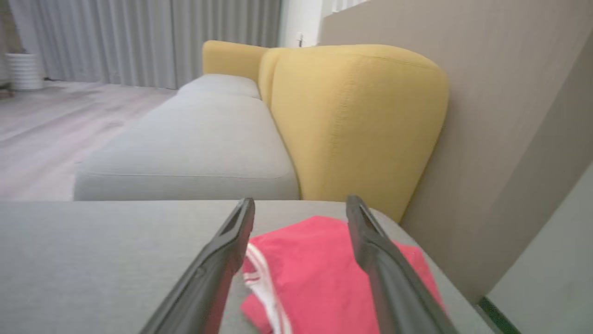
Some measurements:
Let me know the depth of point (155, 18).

2860 millimetres

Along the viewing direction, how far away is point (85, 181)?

512 millimetres

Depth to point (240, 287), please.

258 millimetres

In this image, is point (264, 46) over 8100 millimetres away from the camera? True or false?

False

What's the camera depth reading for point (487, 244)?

552 millimetres

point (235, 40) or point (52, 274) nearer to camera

Point (52, 274)

